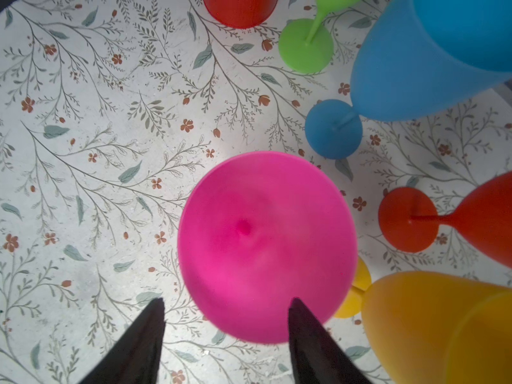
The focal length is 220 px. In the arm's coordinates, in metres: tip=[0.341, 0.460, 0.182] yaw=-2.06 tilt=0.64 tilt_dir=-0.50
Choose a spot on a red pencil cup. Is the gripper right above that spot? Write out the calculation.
Red pencil cup: pixel (238, 13)
Where the gripper would land: (224, 302)
Offset right in the picture ≈ 0.021 m
Offset up in the picture ≈ 0.282 m
Picture right, in the arm's axes = (cos(yaw), sin(yaw)) = (cos(-2.06), sin(-2.06)) = (-0.470, -0.883)
Picture up, in the arm's axes = (-sin(yaw), cos(yaw)) = (0.883, -0.470)
Move = offset right × picture right + offset up × picture up = 0.021 × (-0.470, -0.883) + 0.282 × (0.883, -0.470) = (0.239, -0.151) m
Target = tip + move = (0.341, 0.460) + (0.239, -0.151) = (0.580, 0.309) m
Length of the move = √(0.239² + (-0.151)²) = 0.283 m
Lined up (within 0.02 m)? 0.283 ≥ 0.02, so no
